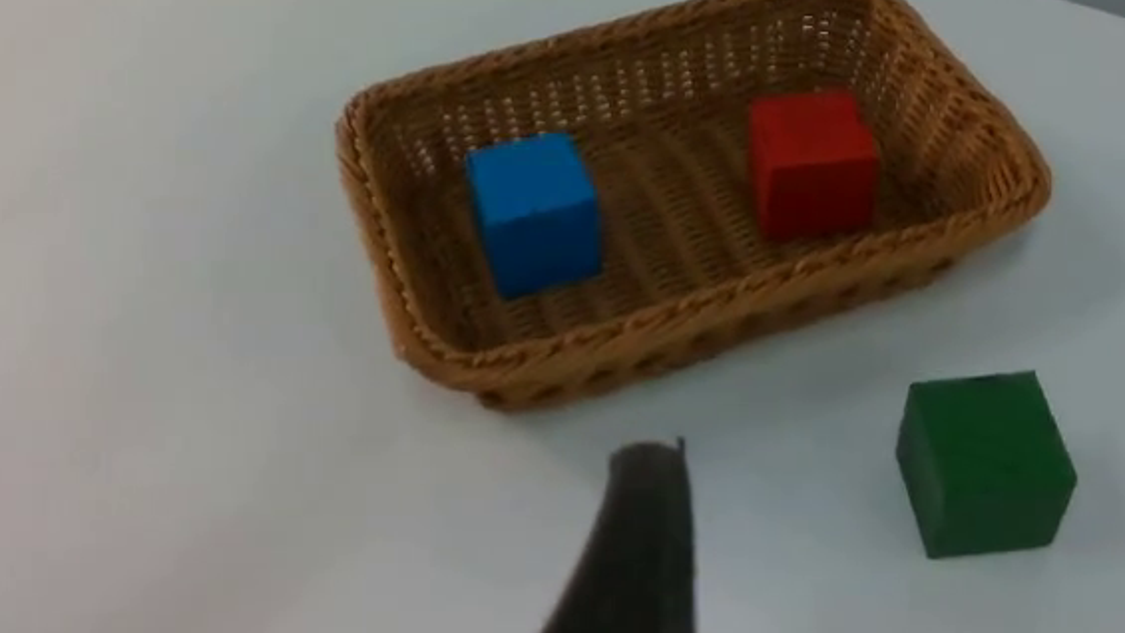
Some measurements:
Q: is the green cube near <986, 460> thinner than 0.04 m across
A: No
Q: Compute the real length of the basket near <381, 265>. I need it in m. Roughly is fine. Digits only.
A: 0.29
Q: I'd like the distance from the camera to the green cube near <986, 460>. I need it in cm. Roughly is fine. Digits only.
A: 44
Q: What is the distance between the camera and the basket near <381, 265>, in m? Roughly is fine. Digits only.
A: 0.50
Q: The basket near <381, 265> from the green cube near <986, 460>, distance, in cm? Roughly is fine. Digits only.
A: 25
